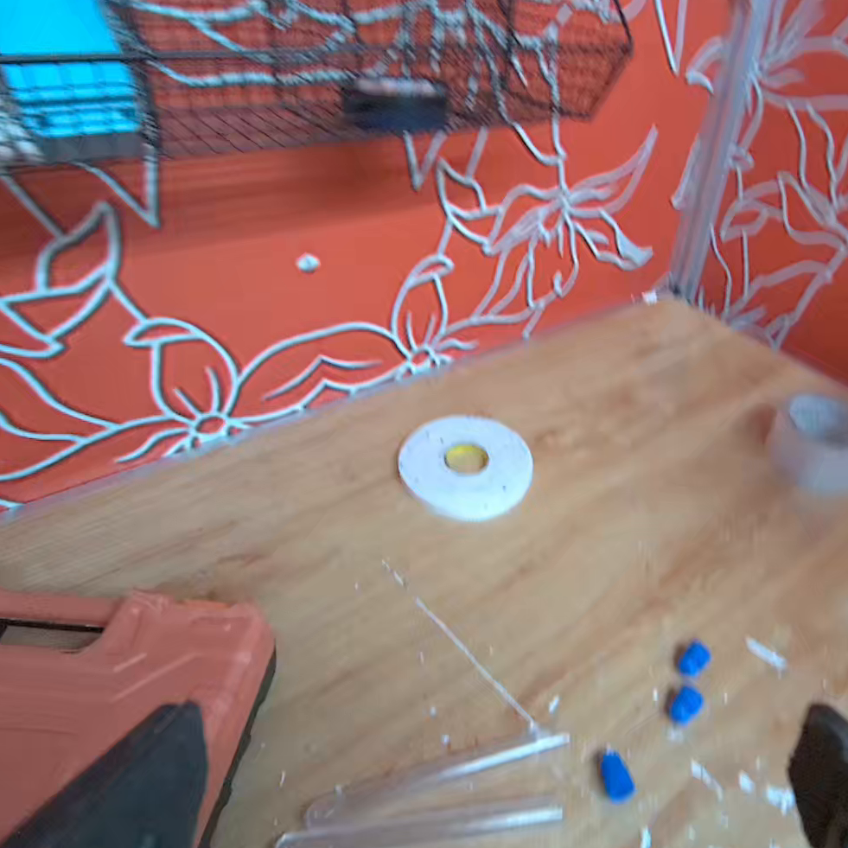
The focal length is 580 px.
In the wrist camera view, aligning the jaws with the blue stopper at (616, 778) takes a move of 0.065 meters to the right and 0.242 meters down.
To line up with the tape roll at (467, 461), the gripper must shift left.
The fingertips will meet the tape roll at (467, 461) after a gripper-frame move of 0.032 meters to the left, 0.195 meters down and 0.394 meters forward.
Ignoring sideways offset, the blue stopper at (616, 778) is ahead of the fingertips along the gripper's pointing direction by 0.146 meters.
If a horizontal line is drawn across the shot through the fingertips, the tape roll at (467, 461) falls above it.
